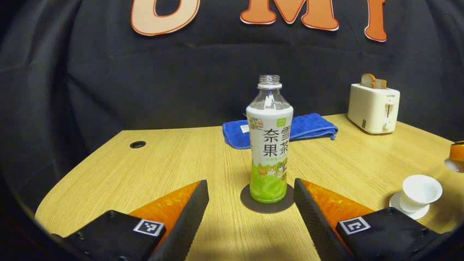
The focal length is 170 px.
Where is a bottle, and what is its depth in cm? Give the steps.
Position in the image: (268, 110)
Opposite edges: (250, 139), (289, 139)
Span in pixels = 289 - 250 = 39 px
Physical span ≈ 5.0 cm
Distance from the camera = focal length * physical span / span in pixels = 170 * 5.0 / 39 = 21.8 cm
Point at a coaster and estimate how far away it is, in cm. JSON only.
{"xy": [261, 207], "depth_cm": 23.6}
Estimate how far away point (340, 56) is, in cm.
57.6
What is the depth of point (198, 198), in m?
0.12
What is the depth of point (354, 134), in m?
0.49
